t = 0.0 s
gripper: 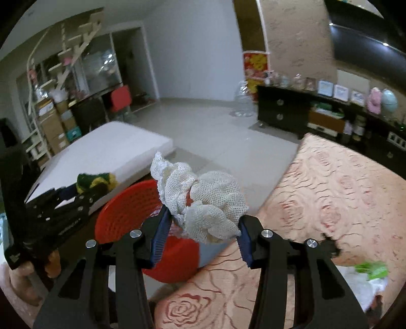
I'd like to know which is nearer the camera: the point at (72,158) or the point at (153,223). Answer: the point at (153,223)
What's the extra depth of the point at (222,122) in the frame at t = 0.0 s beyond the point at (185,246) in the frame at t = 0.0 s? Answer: about 156.6 cm
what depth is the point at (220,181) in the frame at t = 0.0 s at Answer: about 11.1 cm
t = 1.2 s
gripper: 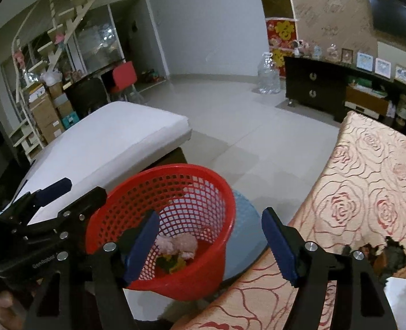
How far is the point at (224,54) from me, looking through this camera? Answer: about 207.9 cm
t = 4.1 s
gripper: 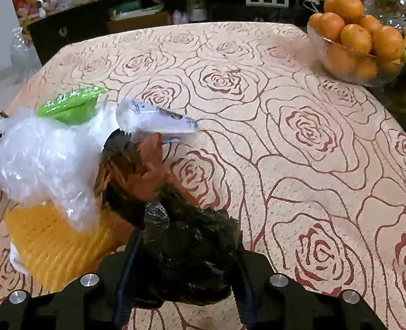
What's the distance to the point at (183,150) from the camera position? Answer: about 24.2 cm
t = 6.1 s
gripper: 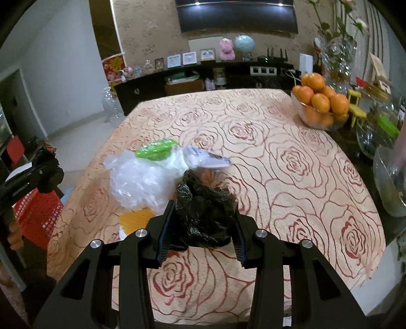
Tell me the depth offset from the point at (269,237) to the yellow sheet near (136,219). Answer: about 10.2 cm
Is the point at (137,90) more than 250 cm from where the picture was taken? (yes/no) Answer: no
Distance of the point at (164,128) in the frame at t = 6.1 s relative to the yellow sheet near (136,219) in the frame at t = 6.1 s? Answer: about 30.2 cm
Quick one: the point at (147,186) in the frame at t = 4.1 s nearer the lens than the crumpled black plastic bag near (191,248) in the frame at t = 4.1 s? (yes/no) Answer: no
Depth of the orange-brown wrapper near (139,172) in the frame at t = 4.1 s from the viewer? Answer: about 14.5 cm
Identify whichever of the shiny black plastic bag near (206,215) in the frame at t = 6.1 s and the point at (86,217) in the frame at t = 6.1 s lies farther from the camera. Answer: the point at (86,217) in the frame at t = 6.1 s
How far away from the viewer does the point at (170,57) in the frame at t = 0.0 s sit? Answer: about 241.9 cm
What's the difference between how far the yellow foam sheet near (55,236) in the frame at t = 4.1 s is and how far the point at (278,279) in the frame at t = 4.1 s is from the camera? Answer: about 6.8 cm
